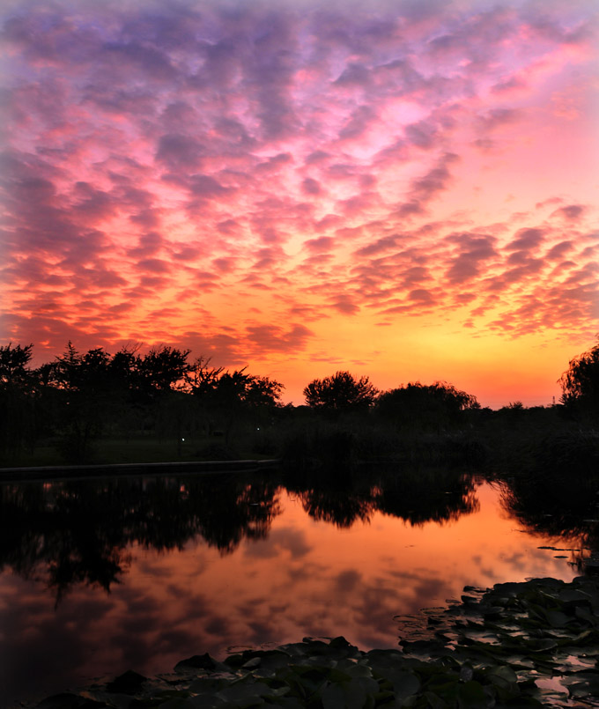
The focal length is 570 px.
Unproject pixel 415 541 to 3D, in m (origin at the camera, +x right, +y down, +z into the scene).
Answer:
(2.37, 3.83, 11.76)

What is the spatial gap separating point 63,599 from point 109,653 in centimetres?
227

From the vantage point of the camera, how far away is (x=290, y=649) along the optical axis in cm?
550

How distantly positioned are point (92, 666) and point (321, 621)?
255 centimetres

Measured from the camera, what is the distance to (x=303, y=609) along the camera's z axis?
7.16 meters

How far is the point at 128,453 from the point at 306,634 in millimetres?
25202

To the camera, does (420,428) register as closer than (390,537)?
No

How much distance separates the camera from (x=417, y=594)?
7773mm

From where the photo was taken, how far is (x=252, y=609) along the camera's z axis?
720 centimetres

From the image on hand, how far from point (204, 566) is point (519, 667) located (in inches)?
219

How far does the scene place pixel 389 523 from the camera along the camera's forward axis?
13914 mm

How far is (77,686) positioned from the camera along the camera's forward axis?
4949 millimetres

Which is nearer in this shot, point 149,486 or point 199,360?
point 149,486

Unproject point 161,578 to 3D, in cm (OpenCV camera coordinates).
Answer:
(-207, 337, 862)

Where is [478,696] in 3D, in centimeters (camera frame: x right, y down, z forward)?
(130, 248, 416)

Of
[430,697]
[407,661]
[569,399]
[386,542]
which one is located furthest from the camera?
[569,399]

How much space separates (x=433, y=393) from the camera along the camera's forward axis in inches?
2292

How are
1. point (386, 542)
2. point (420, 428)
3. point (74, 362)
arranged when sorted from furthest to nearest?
point (74, 362), point (420, 428), point (386, 542)

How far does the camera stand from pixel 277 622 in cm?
670

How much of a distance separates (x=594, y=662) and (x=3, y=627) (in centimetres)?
615

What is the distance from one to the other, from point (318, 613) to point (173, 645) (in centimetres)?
186

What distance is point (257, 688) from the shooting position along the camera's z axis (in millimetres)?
4352

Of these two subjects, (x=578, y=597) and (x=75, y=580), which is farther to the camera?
(x=75, y=580)
